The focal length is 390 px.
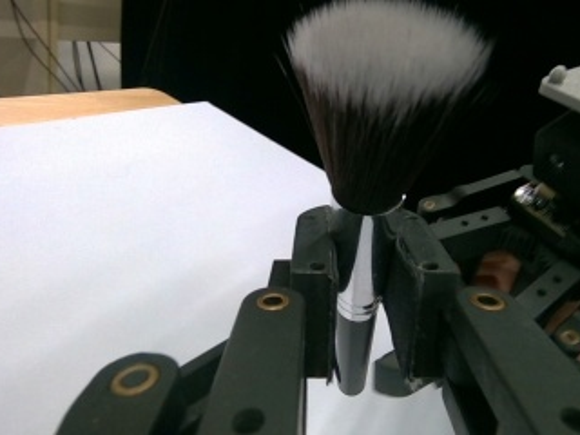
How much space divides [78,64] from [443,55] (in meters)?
1.897

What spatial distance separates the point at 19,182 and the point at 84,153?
7.2 cm

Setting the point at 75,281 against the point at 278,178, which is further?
the point at 278,178

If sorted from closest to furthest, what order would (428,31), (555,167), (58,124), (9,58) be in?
(428,31)
(555,167)
(58,124)
(9,58)

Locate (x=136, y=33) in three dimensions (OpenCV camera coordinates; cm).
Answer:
(-50.2, -60.7, 132.9)

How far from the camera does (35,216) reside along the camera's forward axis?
0.980ft

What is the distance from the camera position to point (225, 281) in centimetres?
30.1

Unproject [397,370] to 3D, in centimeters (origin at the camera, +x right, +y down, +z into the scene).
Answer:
(3.4, 4.9, 12.3)

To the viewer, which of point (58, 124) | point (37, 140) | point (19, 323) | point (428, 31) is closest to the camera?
point (428, 31)

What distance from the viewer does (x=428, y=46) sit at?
0.066 meters

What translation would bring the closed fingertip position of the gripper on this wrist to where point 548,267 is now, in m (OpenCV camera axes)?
(0.095, 0.014, 0.051)

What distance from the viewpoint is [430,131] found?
69 mm

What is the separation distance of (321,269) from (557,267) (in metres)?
0.123

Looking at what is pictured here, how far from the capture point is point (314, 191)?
0.464 metres

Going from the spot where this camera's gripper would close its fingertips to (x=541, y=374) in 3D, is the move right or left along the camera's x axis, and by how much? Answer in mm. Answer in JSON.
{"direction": "right", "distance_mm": 17}

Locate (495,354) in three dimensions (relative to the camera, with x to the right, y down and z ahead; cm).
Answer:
(3.1, 2.0, 5.6)

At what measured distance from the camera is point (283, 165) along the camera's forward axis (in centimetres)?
49.4

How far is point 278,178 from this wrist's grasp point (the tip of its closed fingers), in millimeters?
355

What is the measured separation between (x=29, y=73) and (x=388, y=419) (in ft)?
5.633

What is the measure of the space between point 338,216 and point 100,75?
195.8 centimetres

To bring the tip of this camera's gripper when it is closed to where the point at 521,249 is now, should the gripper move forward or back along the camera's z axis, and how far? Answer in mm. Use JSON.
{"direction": "forward", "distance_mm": 66}

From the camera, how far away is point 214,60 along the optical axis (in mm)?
1435

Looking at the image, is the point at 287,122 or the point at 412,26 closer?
the point at 412,26

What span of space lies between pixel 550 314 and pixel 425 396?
0.493 ft

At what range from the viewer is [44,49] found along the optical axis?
4.630ft

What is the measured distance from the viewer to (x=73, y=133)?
1.337 ft

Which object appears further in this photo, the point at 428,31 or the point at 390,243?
the point at 390,243
